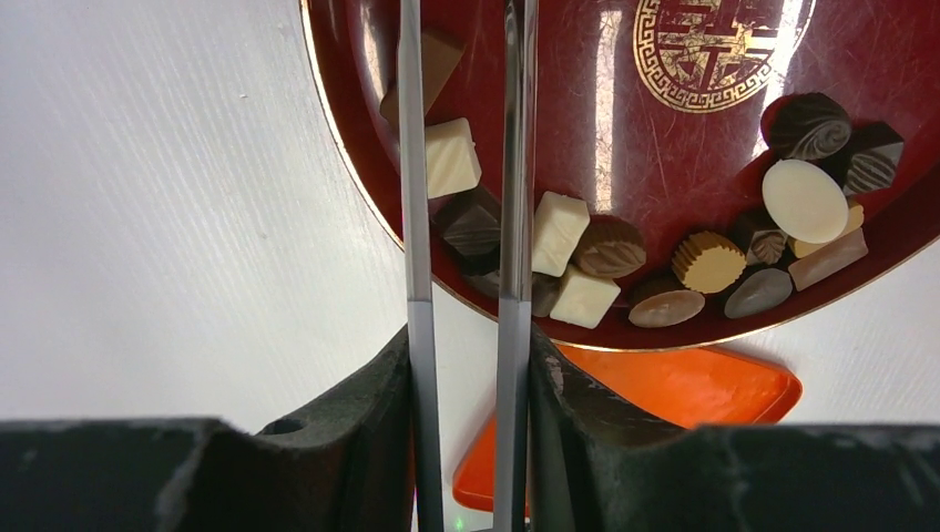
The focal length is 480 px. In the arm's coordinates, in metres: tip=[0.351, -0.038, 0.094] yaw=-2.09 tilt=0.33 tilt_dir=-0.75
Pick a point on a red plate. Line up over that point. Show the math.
Red plate: pixel (664, 71)
Where the gripper would land: (459, 230)
Error right in the image ~ 0.083 m
Error up in the image ~ 0.060 m
Image right, in the arm's axes = (cos(yaw), sin(yaw)) = (cos(-2.09), sin(-2.09)) = (-0.496, -0.868)
Image up, in the arm's axes = (-sin(yaw), cos(yaw)) = (0.868, -0.496)
Move = error right * image right + error up * image up = 0.083 * (-0.496, -0.868) + 0.060 * (0.868, -0.496) = (0.011, -0.102) m
Target = tip + move = (0.351, -0.038) + (0.011, -0.102) = (0.362, -0.140) m
Length of the move = sqrt(0.011**2 + (-0.102)**2) = 0.103 m
Lined up already (within 0.02 m)? 0.103 >= 0.02, so no
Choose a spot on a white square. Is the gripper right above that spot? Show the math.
White square: pixel (589, 294)
Where the gripper would land: (459, 230)
Error right in the image ~ 0.061 m
Error up in the image ~ -0.038 m
Image right, in the arm's axes = (cos(yaw), sin(yaw)) = (cos(-2.09), sin(-2.09)) = (-0.496, -0.868)
Image up, in the arm's axes = (-sin(yaw), cos(yaw)) = (0.868, -0.496)
Move = error right * image right + error up * image up = 0.061 * (-0.496, -0.868) + (-0.038) * (0.868, -0.496) = (-0.063, -0.034) m
Target = tip + move = (0.351, -0.038) + (-0.063, -0.034) = (0.288, -0.072) m
Length of the move = sqrt((-0.063)**2 + (-0.034)**2) = 0.072 m
Lined up (within 0.02 m)? 0.072 >= 0.02, so no
